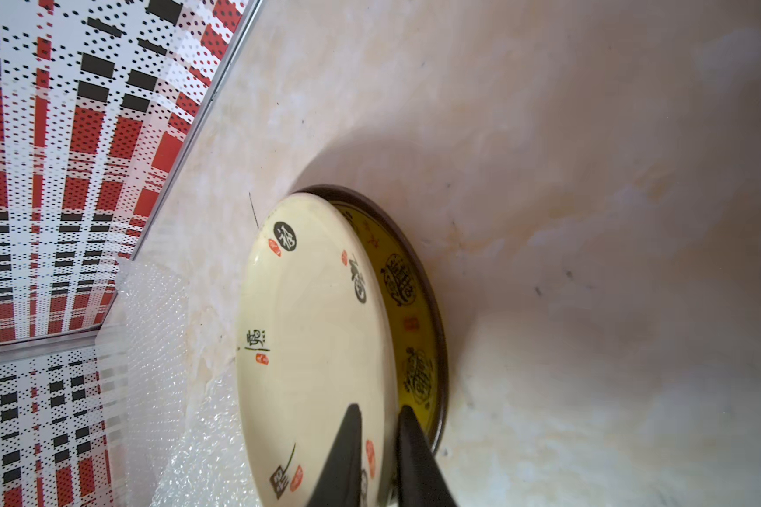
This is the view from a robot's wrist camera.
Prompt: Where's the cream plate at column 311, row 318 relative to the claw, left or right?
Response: left

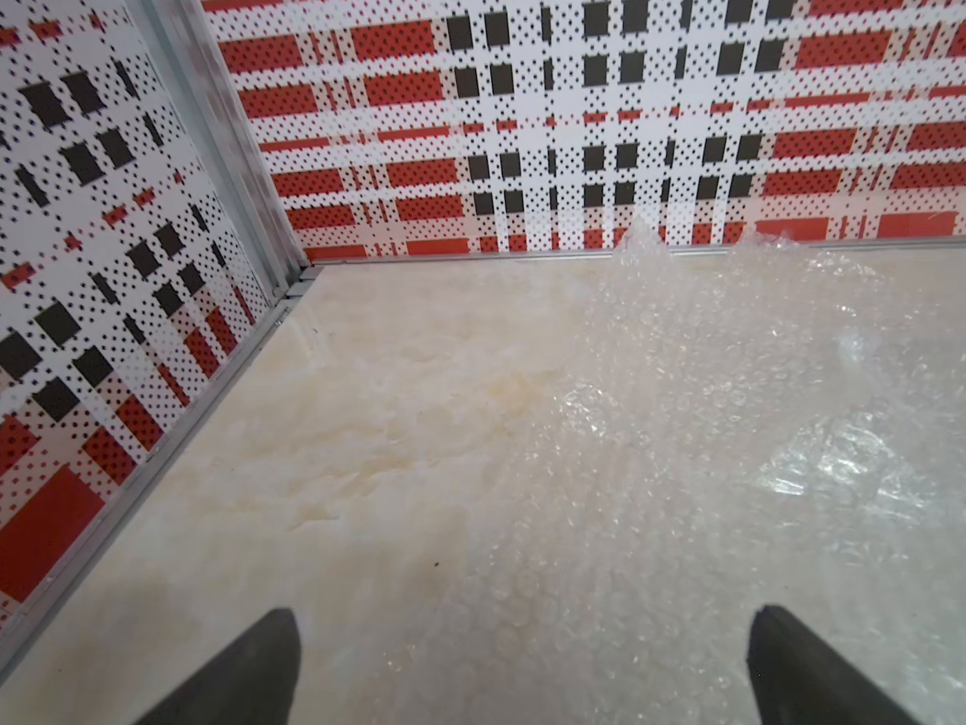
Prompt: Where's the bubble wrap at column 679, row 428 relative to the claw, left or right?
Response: right

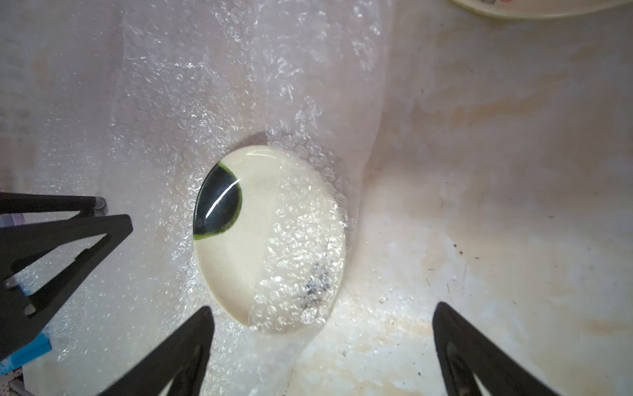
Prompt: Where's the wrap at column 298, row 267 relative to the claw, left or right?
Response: left

